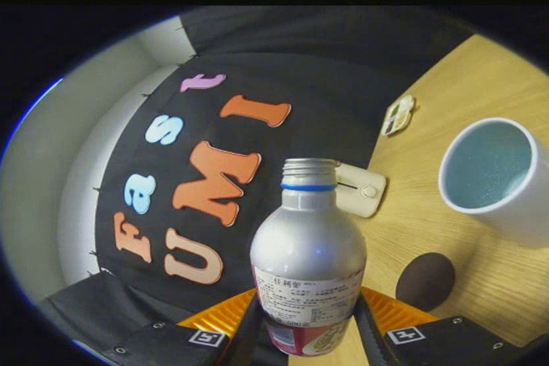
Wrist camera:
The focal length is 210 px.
Input: Pulling the dark round coaster seen at (425, 281) toward the side edge of the photo it's closest to: left or right?
Output: right
Input: Is it true that the silver metal bottle seen at (308, 245) is closer to the camera than the knob?
Output: yes
Input: Which way should the gripper drift, right or left, to steer clear of the knob?
Output: left
Input: Suppose the picture is rotated 270 degrees counterclockwise. Is the knob then in the top or bottom half?
Output: bottom
